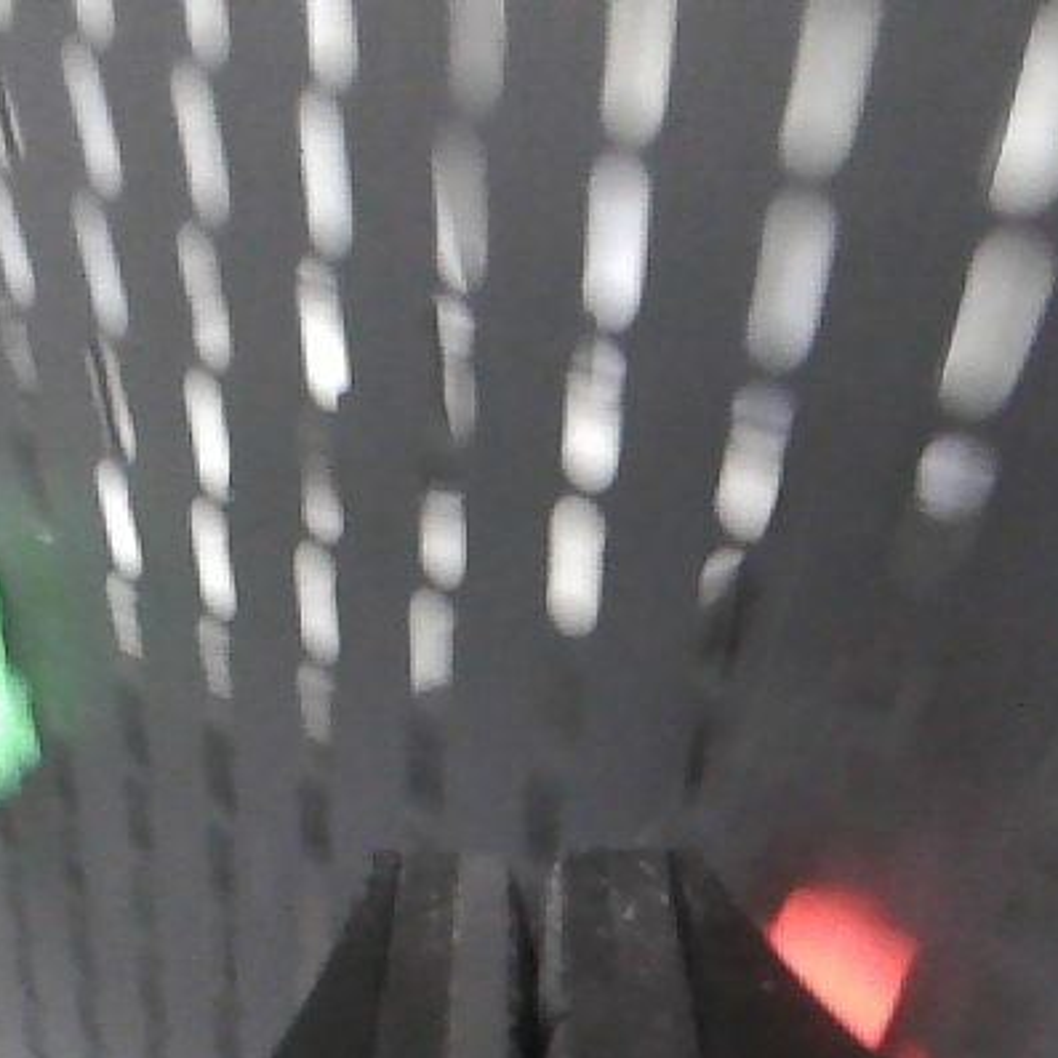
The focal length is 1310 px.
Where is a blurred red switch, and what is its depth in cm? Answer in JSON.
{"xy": [846, 963], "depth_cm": 14.2}
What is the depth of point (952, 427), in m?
0.12
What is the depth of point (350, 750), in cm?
17.0
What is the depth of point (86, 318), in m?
0.17
